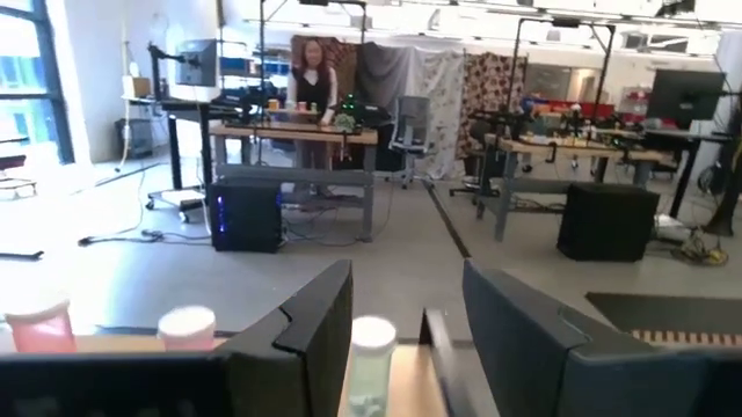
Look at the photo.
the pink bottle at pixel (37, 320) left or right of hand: Left
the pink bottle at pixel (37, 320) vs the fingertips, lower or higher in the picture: Lower
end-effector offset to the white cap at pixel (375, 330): Left by 1.2 centimeters / down by 7.3 centimeters / forward by 6.6 centimeters
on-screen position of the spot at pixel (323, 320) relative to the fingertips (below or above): Below
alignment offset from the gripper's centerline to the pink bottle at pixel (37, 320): Left by 19.0 centimeters / down by 6.8 centimeters
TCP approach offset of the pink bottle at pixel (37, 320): 6.6 centimeters
